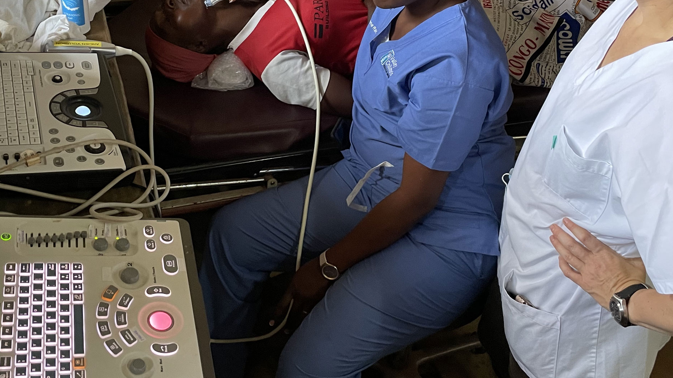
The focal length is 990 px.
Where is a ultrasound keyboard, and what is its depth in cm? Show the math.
Pixel: (5, 103)
Endpoints: (0, 60), (11, 144)
Size in pixels = √((11 - 0)² + (144 - 60)²) = 85 px
Physical size ≈ 16.2 cm
Distance = focal length × physical size / size in pixels = 990 × 16.2 / 85 = 188.7 cm
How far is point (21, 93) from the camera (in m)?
1.941
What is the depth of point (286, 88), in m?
2.629
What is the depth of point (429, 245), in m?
2.191
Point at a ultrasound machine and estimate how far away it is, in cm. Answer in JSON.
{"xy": [10, 90], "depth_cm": 194.6}
